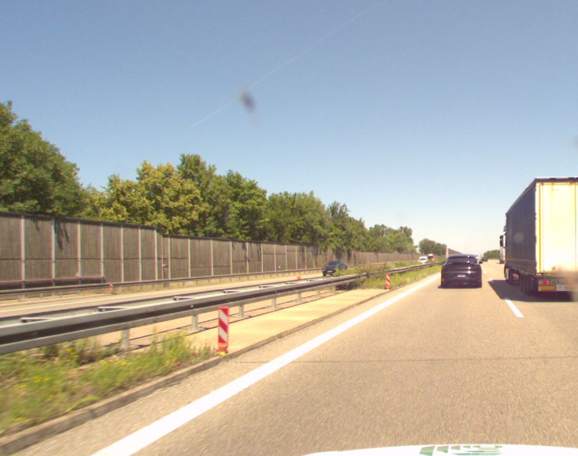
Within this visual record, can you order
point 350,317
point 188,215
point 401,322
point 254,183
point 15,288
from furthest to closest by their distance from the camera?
1. point 254,183
2. point 188,215
3. point 15,288
4. point 350,317
5. point 401,322

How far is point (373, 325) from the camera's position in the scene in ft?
36.5

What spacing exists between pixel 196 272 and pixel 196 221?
5.16 meters

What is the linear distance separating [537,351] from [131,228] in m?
38.6

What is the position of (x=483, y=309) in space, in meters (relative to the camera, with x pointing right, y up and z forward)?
(5.23, -2.21, 13.14)

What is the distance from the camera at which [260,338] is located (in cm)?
947

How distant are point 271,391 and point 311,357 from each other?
1.99 m

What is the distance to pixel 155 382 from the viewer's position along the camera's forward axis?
6.61 metres

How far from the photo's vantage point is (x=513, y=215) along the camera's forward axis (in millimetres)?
22003

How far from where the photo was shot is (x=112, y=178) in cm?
5088

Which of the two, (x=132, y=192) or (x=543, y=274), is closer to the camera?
(x=543, y=274)

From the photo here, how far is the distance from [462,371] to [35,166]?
113 feet

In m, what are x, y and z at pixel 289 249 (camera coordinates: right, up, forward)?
(0.81, -2.97, 74.73)

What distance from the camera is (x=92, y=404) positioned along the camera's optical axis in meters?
5.73

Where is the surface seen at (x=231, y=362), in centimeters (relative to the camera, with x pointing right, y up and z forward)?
(-72, -192, 794)

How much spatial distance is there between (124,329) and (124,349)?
0.47 meters

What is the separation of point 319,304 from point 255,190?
4962cm

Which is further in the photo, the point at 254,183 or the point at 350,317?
the point at 254,183

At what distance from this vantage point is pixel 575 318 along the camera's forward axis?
10.5m

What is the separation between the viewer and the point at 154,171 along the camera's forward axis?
54117 millimetres

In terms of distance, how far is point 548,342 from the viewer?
25.3 ft

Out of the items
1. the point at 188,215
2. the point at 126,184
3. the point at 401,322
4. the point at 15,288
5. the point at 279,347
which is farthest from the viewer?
the point at 188,215

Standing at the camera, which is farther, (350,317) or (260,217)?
(260,217)
